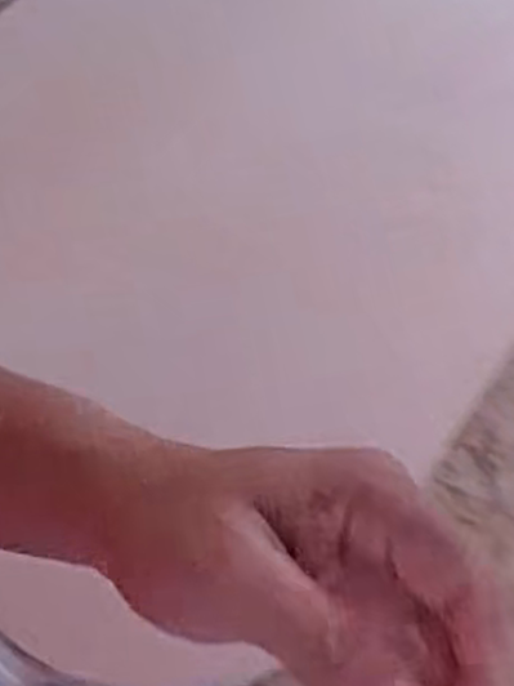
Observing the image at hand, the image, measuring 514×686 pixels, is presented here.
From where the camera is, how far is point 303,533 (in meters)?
0.306

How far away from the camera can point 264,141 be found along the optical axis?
908 mm

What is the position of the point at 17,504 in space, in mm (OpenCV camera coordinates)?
(-88, 59, 386)

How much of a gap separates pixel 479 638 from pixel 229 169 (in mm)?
682

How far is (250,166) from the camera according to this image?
0.914 m

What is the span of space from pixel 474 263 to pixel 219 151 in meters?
0.249

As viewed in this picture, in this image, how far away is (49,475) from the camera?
36.9 centimetres

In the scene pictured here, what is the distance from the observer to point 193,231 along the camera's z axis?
924 mm

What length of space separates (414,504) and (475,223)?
22.56 inches

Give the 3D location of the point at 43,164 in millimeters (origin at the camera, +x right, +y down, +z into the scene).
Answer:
(-189, -158, 901)

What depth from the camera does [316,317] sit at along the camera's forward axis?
899 mm

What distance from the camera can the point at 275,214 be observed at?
0.914 meters

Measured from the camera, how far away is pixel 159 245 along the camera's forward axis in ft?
3.036

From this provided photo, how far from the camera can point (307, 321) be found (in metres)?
0.898

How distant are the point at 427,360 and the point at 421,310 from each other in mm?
42

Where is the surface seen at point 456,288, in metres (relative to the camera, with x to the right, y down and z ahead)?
(0.163, -0.046, 0.844)
